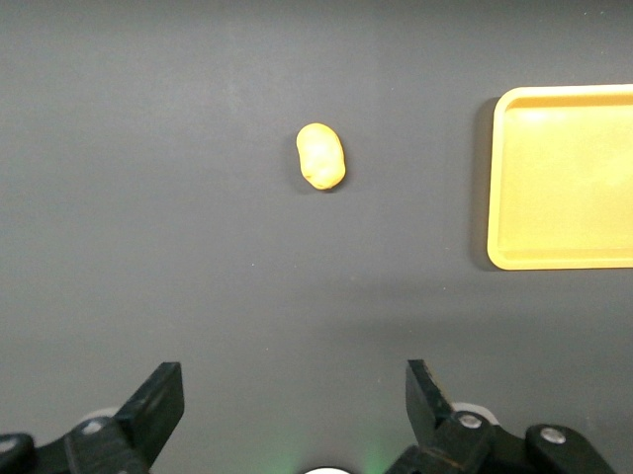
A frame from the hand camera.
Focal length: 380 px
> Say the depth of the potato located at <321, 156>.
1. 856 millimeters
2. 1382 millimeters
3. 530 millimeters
3
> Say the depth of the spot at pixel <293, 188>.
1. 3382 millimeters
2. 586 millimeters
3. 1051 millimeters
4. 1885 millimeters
2
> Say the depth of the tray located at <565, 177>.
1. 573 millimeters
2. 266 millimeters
1
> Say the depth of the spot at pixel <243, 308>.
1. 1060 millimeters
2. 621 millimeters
2
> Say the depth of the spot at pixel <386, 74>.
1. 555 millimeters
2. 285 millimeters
1
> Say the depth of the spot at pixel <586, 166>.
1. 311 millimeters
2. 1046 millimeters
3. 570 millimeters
3
